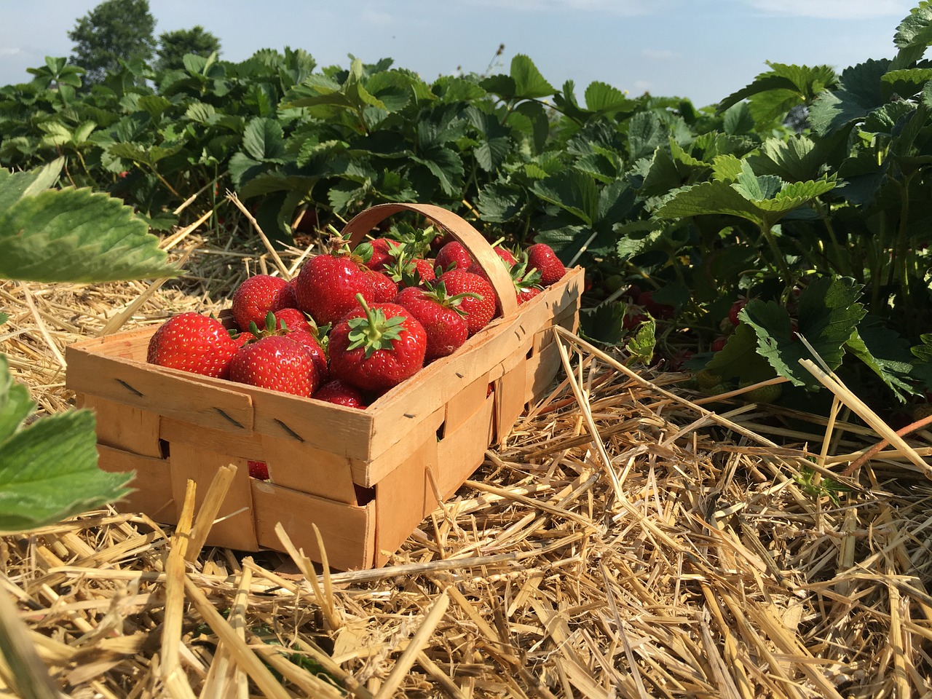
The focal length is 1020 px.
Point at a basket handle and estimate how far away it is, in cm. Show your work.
Position in the image: (456, 232)
Opposite edges: (369, 208), (512, 282)
Apparent size = √((512 - 369)² + (282 - 208)²) = 161 px
True size ≈ 9.7 cm
Depth = focal length × true size / apparent size = 1020 × 9.7 / 161 = 61.5 cm
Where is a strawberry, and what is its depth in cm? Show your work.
Position in the image: (376, 346)
Opposite edges: (330, 361), (424, 333)
Apparent size = √((424 - 330)² + (361 - 333)²) = 98 px
True size ≈ 5.0 cm
Depth = focal length × true size / apparent size = 1020 × 5.0 / 98 = 52.0 cm
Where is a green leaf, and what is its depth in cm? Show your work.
Position in the image: (814, 325)
Opposite edges: (759, 353), (861, 293)
Apparent size = √((861 - 759)² + (353 - 293)²) = 118 px
True size ≈ 7.2 cm
Depth = focal length × true size / apparent size = 1020 × 7.2 / 118 = 62.2 cm
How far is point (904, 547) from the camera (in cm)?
55.5
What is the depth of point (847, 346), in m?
0.630
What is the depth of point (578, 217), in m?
0.850
